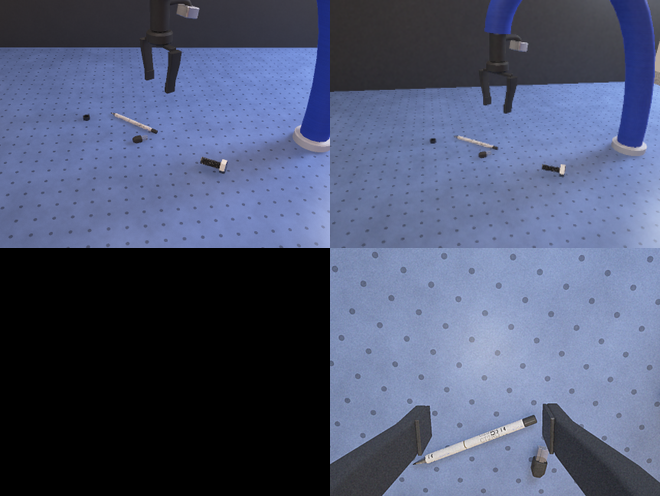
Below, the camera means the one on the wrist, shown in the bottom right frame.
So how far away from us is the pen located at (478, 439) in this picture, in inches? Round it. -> 10 inches
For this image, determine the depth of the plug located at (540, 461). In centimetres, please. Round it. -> 26 centimetres
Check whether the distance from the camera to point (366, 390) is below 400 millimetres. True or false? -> true
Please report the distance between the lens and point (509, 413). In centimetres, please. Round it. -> 27 centimetres
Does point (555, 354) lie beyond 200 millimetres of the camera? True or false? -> true
